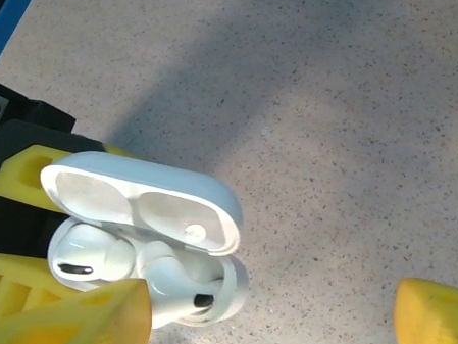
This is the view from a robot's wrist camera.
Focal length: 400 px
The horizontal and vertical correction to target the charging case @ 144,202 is 1.4 inches to the left and 0.5 inches up.
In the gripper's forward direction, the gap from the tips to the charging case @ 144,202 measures 0.9 inches.
